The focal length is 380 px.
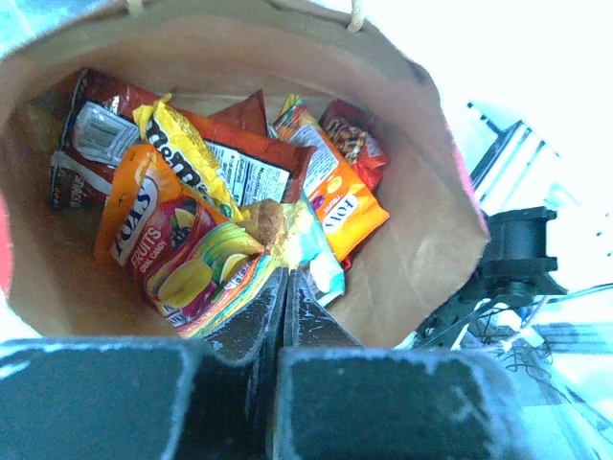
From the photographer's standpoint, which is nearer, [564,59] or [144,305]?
[144,305]

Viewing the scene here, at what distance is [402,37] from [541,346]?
0.83 meters

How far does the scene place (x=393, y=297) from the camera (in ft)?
0.86

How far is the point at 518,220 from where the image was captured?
0.35 m

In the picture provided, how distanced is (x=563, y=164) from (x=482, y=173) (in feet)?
0.56

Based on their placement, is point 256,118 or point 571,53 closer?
point 256,118

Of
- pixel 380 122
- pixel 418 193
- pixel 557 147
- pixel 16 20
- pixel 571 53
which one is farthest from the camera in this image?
pixel 557 147

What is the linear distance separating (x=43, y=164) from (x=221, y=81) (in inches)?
6.82

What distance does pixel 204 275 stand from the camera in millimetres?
308

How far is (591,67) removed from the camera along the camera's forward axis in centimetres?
48.0

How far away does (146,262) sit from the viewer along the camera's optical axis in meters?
0.31

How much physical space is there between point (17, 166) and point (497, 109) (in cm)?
63.0

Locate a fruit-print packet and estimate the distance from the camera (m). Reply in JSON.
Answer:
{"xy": [206, 273], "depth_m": 0.308}

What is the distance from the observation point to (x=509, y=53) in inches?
20.65

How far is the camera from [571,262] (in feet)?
1.05

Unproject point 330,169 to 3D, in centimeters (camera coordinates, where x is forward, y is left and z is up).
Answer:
(32.8, -2.2, 5.5)

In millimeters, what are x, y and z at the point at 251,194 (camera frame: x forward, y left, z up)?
(321, 46, 33)

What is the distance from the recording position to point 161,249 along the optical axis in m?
0.31

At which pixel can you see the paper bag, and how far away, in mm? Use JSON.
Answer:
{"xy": [421, 241], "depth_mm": 244}
